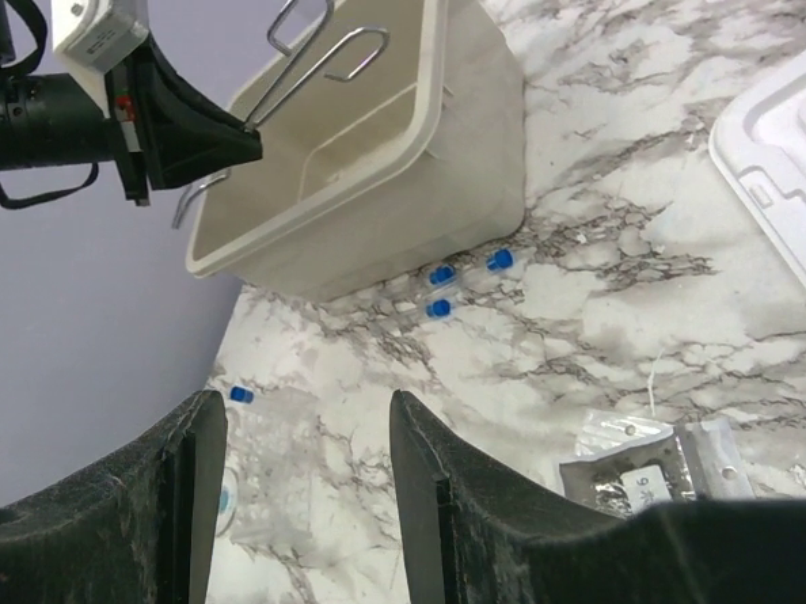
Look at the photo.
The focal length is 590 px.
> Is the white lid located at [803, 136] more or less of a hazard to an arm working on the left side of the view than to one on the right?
less
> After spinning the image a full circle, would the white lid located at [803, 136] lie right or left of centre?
right
